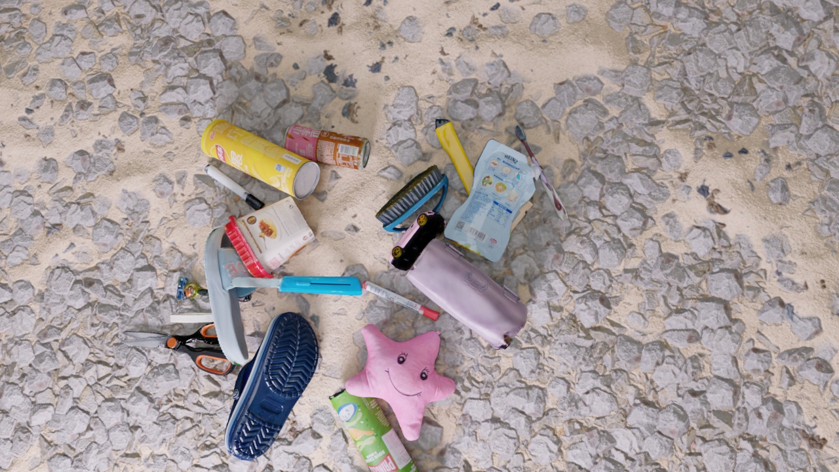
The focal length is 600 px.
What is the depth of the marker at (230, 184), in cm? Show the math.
Edges: (205, 166), (261, 208)
Physical size parallel to the image plane ≈ 12.8 cm
Size in the image = √((261 - 205)² + (208 - 166)²) = 70 px
Distance from the camera = focal length · physical size / size in the image = 600 · 12.8 / 70 = 109.7 cm
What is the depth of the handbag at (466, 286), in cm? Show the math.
Edges: (419, 256), (519, 331)
Physical size parallel to the image plane ≈ 20.5 cm
Size in the image = √((519 - 419)² + (331 - 256)²) = 125 px
Distance from the camera = focal length · physical size / size in the image = 600 · 20.5 / 125 = 98.4 cm
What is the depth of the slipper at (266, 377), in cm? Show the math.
Edges: (307, 320), (229, 452)
Physical size parallel to the image plane ≈ 26.4 cm
Size in the image = √((307 - 229)² + (452 - 320)²) = 153 px
Distance from the camera = focal length · physical size / size in the image = 600 · 26.4 / 153 = 103.5 cm
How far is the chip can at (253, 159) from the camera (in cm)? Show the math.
Edges: (202, 132), (316, 185)
Physical size parallel to the image plane ≈ 21.9 cm
Size in the image = √((316 - 202)² + (185 - 132)²) = 126 px
Distance from the camera = focal length · physical size / size in the image = 600 · 21.9 / 126 = 104.3 cm
